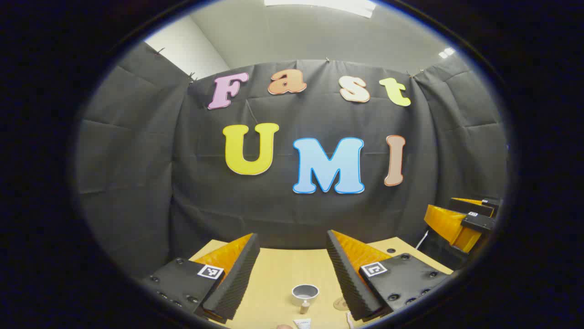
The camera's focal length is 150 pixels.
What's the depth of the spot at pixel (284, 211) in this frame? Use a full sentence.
The spot at pixel (284, 211) appears at a camera distance of 63.1 cm.
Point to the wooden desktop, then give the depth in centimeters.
(283, 270), 38.2 cm
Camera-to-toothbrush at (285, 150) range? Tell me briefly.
I don't see any toothbrush in this image.
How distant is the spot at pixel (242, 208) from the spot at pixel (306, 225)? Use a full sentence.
The real-world distance between the spot at pixel (306, 225) and the spot at pixel (242, 208) is approximately 31.2 cm.
